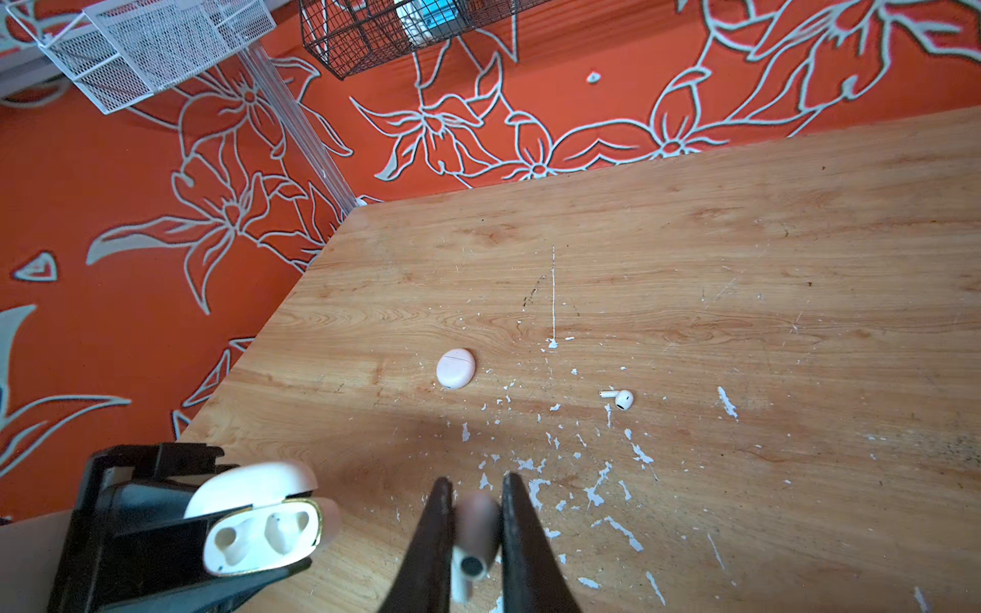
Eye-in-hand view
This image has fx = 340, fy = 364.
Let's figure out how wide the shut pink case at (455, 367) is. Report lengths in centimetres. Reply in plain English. From the image, the width of the shut pink case at (455, 367) is estimated at 5.0 centimetres.
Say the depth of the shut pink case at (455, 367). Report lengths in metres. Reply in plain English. The shut pink case at (455, 367) appears at a camera distance of 0.422 metres.
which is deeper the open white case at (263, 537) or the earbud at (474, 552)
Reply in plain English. Between the open white case at (263, 537) and the earbud at (474, 552), the more distant from the lens is the open white case.
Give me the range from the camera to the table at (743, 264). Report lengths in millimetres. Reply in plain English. The table at (743, 264) is at a depth of 401 millimetres.
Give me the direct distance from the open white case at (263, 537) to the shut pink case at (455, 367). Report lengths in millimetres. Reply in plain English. The distance of the open white case at (263, 537) from the shut pink case at (455, 367) is about 279 millimetres.
